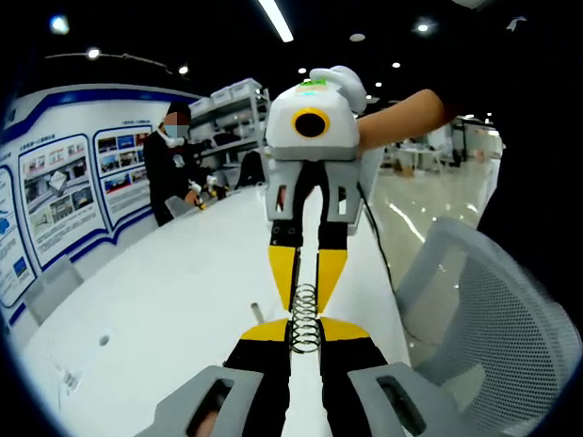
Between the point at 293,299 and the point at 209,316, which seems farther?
the point at 209,316

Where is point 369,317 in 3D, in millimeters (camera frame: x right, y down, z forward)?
(126, 161, 277)

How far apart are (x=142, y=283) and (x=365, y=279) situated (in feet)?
2.10

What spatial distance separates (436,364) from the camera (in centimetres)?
16.5

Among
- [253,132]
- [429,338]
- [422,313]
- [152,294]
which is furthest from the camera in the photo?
[253,132]

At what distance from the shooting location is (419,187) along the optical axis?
342.2 centimetres

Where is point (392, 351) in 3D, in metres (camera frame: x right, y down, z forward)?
(0.139, 0.185, 0.205)

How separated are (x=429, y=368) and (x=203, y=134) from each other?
3.82m

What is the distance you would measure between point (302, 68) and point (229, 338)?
15.956ft

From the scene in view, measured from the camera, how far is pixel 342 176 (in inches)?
6.45

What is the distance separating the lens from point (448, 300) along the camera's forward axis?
7.95 inches

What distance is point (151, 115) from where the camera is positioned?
1992 mm

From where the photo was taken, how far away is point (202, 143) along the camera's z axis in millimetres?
2218

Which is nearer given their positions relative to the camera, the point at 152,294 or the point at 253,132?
the point at 152,294

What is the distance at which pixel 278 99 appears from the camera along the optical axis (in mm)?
129

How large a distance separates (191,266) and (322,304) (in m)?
0.54

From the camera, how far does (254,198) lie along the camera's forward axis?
1.28 meters
